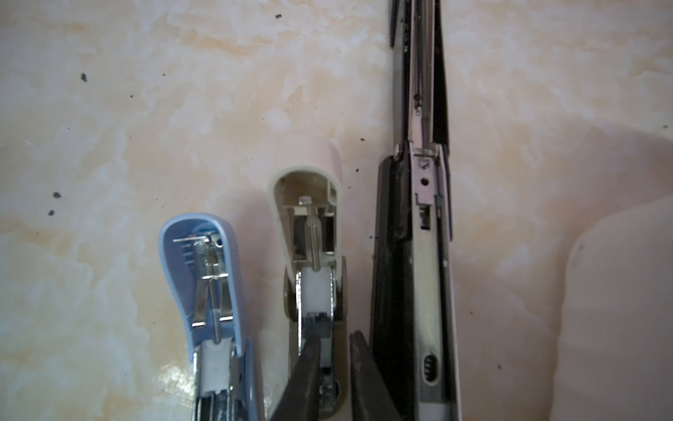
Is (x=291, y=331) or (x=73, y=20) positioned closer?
(x=291, y=331)

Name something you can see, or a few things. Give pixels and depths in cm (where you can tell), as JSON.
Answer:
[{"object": "beige stapler", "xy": [305, 160]}, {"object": "black stapler", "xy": [426, 218], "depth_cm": 10.3}, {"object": "blue stapler", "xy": [204, 278], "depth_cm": 10.4}]

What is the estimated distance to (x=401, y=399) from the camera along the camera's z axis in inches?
3.63

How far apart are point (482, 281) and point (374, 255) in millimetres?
58

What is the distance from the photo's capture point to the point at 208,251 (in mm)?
103

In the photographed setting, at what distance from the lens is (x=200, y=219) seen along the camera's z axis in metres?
0.091

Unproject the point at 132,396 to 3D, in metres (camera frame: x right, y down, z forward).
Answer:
(-0.096, 0.082, 0.111)

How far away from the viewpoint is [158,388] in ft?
0.368

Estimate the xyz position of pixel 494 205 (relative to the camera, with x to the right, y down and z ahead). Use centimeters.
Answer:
(9.1, -0.3, 13.4)

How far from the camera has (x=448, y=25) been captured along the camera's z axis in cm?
16.4

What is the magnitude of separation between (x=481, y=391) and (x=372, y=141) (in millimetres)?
132

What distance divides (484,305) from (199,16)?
0.810ft

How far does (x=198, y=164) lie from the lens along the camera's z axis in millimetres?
139

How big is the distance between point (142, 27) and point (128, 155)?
0.296ft

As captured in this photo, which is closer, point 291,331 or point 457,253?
point 291,331

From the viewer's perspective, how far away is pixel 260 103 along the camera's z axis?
0.148 metres

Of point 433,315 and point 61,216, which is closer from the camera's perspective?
point 433,315

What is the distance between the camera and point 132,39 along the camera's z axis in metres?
0.159
